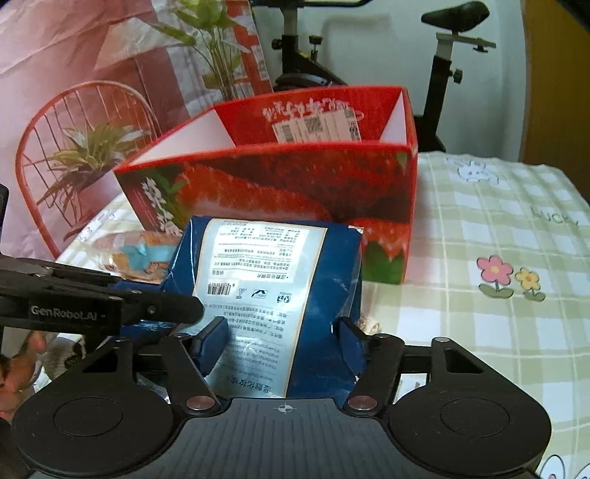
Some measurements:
depth check: point (473, 86) vs point (357, 84), which is farther Answer: point (357, 84)
Compute the depth of point (118, 292) in camera coordinates. In cm, please. Just the number. Answer: 12
Okay, point (275, 30) versus point (507, 257): which one's closer to the camera? Answer: point (507, 257)
Please estimate how far point (319, 207) lies from point (275, 30). In cm, please. Just the number. Answer: 115
How much distance separates the camera from point (319, 207) (cm)? Just the number. Answer: 20
What's the camera depth reading for point (243, 196) (cm)? Just the number. Answer: 22
